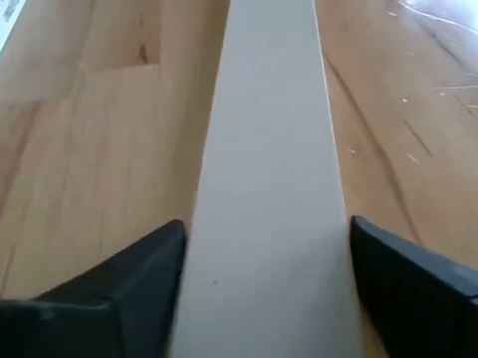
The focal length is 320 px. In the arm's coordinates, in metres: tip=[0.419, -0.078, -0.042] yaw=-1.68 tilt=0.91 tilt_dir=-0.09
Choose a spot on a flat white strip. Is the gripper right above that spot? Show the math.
Flat white strip: pixel (264, 149)
Going straight down, the gripper lands at: (270, 234)
Gap right in the picture: about -0.002 m
Gap up in the picture: about 0.029 m
Picture right, in the arm's axes = (cos(yaw), sin(yaw)) = (cos(-1.68), sin(-1.68)) = (-0.109, -0.994)
Picture up, in the arm's axes = (-sin(yaw), cos(yaw)) = (0.994, -0.109)
Move = gap right * picture right + gap up * picture up = -0.002 * (-0.109, -0.994) + 0.029 * (0.994, -0.109) = (0.029, -0.001) m
New position = tip + move = (0.419, -0.078) + (0.029, -0.001) = (0.448, -0.079) m
Distance to move = sqrt(0.029^2 + (-0.001)^2) = 0.029 m
Lined up (within 0.02 m)? 0.029 >= 0.02, so no
